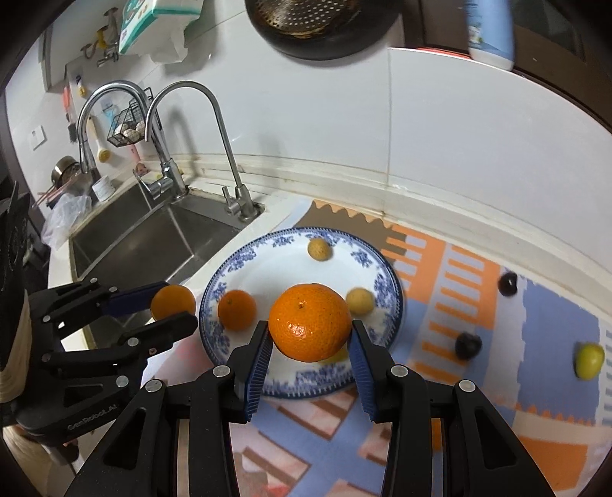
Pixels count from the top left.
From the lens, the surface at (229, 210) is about three hundred sixty-five millimetres away.
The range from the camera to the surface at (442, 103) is one hundred ninety-three millimetres.
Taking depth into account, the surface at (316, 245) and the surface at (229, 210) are one hundred seventy-nine millimetres apart.
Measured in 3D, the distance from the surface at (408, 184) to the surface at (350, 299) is one hundred ninety-three millimetres.
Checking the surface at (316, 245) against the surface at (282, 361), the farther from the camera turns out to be the surface at (316, 245).
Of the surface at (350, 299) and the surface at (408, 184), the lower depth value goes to the surface at (350, 299).
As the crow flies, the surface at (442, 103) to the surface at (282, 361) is three hundred twenty-eight millimetres.
